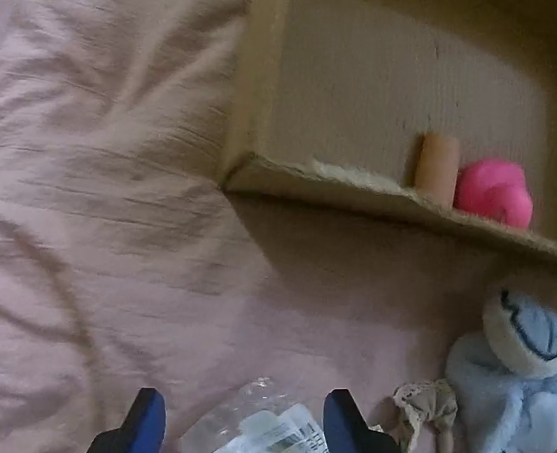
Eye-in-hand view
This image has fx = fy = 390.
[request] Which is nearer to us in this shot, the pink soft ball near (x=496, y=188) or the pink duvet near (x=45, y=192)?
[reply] The pink duvet.
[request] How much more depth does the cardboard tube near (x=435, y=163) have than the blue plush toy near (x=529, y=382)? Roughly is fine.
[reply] 5 cm.
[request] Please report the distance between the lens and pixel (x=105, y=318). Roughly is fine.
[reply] 13 cm.
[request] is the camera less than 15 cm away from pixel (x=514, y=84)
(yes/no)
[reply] No.
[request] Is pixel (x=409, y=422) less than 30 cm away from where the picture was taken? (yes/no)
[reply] Yes.
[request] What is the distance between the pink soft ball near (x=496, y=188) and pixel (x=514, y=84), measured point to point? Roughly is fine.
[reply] 10 cm.
